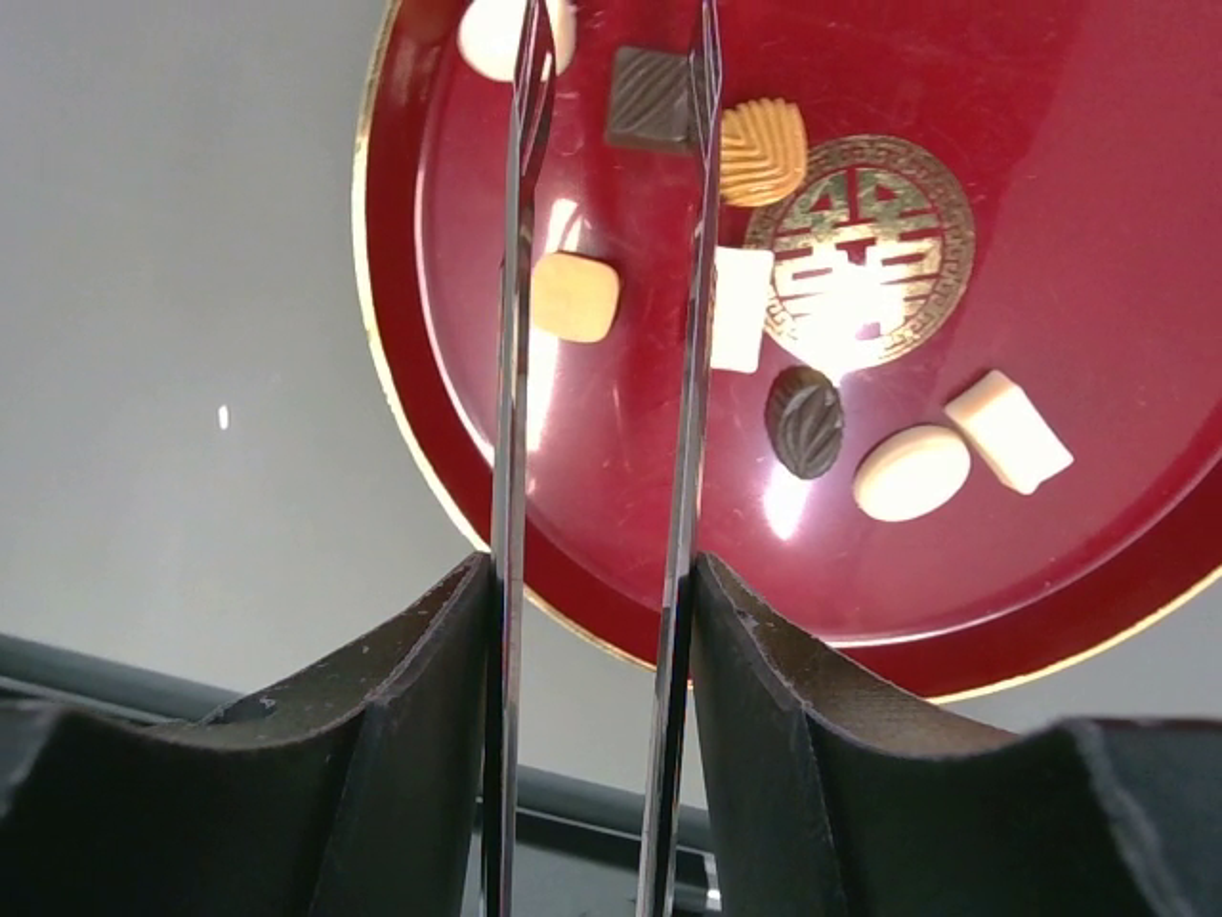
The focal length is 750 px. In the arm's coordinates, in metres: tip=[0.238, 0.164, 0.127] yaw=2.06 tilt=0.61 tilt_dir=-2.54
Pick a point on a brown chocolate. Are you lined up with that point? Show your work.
Brown chocolate: at (804, 415)
Going straight down, the gripper lands at: (621, 436)
Offset right in the image ~ 0.058 m
Offset up in the image ~ 0.012 m
Image right, in the arm's axes = (cos(yaw), sin(yaw)) = (cos(2.06), sin(2.06)) = (-0.470, 0.883)
Image up, in the arm's axes = (-sin(yaw), cos(yaw)) = (-0.883, -0.470)
Move = offset right * image right + offset up * image up = 0.058 * (-0.470, 0.883) + 0.012 * (-0.883, -0.470) = (-0.038, 0.046) m
Goal = tip + move = (0.238, 0.164) + (-0.038, 0.046) = (0.200, 0.210) m
Length of the move = sqrt((-0.038)**2 + 0.046**2) = 0.060 m
Lined up (within 0.02 m)? 0.060 >= 0.02, so no
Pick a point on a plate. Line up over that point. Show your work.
Plate: at (1012, 186)
Going straight down, the gripper lands at: (621, 436)
Offset right in the image ~ 0.119 m
Offset up in the image ~ 0.083 m
Image right, in the arm's axes = (cos(yaw), sin(yaw)) = (cos(2.06), sin(2.06)) = (-0.470, 0.883)
Image up, in the arm's axes = (-sin(yaw), cos(yaw)) = (-0.883, -0.470)
Move = offset right * image right + offset up * image up = 0.119 * (-0.470, 0.883) + 0.083 * (-0.883, -0.470) = (-0.129, 0.066) m
Goal = tip + move = (0.238, 0.164) + (-0.129, 0.066) = (0.109, 0.230) m
Length of the move = sqrt((-0.129)**2 + 0.066**2) = 0.145 m
Already lined up (within 0.02 m)? 0.145 >= 0.02, so no
